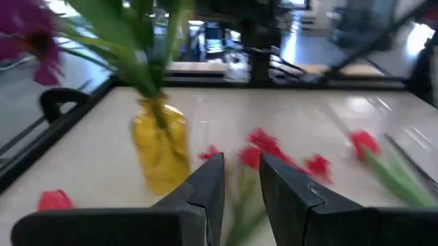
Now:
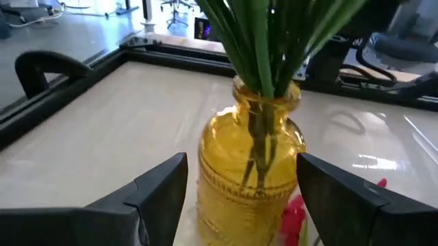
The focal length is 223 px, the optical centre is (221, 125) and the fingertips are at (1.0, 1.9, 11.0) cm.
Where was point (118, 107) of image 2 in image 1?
[113, 119]
